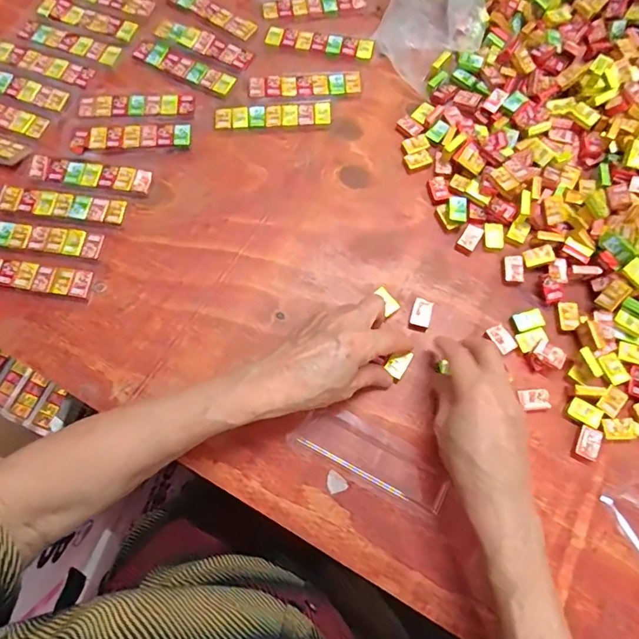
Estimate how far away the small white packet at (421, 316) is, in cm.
40.6
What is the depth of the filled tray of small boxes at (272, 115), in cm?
47.5
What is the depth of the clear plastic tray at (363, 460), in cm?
37.2
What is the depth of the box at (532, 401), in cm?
38.1
